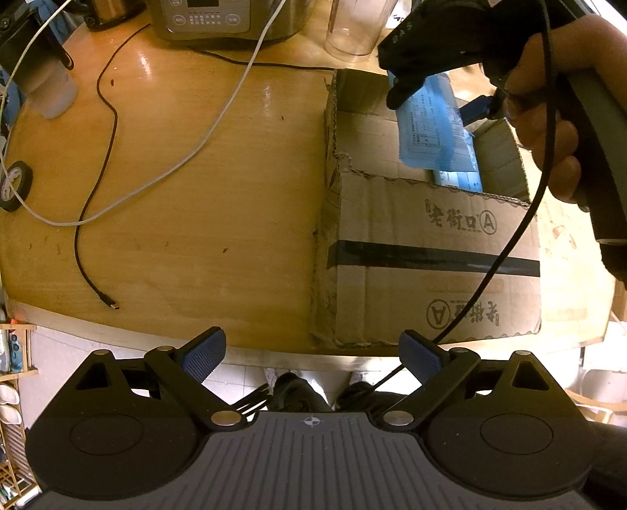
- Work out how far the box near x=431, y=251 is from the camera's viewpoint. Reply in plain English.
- 21.5cm from the camera.
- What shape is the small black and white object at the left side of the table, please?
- Round, like a disc
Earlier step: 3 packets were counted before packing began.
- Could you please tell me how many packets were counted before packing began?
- 3 packets
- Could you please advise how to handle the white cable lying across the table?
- Lift it gently and move it aside without tugging, so that nothing attached to it gets pulled.
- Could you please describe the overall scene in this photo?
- A wooden table holds an open cardboard container, some loose cables and a few appliances near the far edge. On the right, a hand grips a black device whose jaws hold a blue packet over the container. Black gripper parts fill the bottom of the view, and a shelf stands on the floor at the lower left.
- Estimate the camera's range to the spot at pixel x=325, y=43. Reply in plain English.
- About 33.8cm from the camera.
